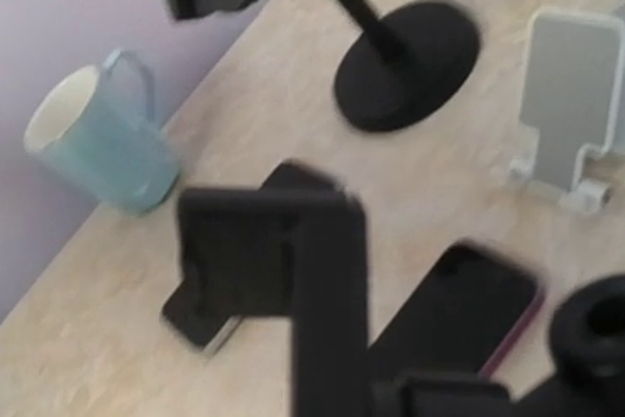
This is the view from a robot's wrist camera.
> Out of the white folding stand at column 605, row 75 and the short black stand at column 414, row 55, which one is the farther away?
short black stand
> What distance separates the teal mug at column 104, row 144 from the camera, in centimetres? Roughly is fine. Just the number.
66
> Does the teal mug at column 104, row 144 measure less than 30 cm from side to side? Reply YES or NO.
YES
